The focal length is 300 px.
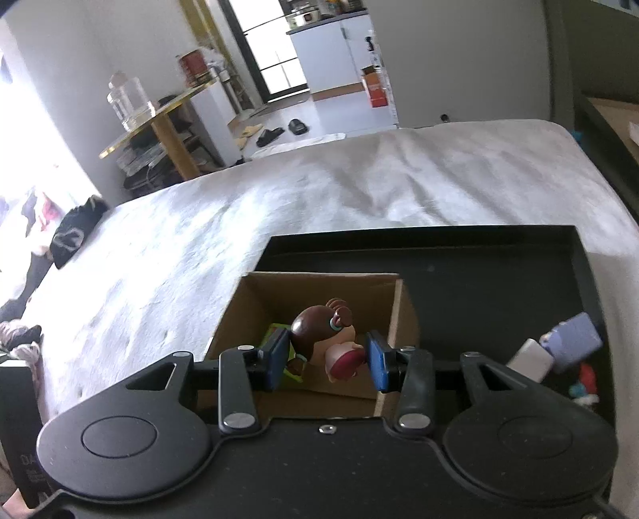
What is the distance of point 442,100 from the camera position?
4.012 feet

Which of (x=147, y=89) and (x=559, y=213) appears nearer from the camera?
(x=559, y=213)

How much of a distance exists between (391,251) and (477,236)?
0.339 feet

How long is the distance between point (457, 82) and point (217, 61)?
7.671ft

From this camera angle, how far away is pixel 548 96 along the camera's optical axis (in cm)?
101.4

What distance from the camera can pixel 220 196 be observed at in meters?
0.638

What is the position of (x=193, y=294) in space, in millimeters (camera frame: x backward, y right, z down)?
(-411, -202, 47)

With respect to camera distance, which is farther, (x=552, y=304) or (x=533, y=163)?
(x=533, y=163)

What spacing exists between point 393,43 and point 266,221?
1.156m

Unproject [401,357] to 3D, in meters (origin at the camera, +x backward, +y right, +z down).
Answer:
(-0.093, 0.024, 0.031)

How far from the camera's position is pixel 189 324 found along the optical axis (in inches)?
14.45

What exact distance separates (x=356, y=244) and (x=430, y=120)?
1.288 meters

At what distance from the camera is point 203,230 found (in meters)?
0.561

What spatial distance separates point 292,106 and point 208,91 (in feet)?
3.635

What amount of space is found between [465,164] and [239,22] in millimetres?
3075

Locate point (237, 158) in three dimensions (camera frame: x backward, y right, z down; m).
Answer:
(-1.806, -0.595, -0.680)

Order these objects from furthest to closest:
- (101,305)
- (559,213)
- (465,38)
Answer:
(465,38) → (101,305) → (559,213)

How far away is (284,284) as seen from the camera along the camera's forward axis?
0.797 ft

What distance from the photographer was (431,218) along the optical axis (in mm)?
377

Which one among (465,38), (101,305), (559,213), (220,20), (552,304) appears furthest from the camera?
(220,20)

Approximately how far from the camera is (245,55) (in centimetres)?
245.1

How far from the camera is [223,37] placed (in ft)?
7.477

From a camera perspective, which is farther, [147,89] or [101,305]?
[147,89]
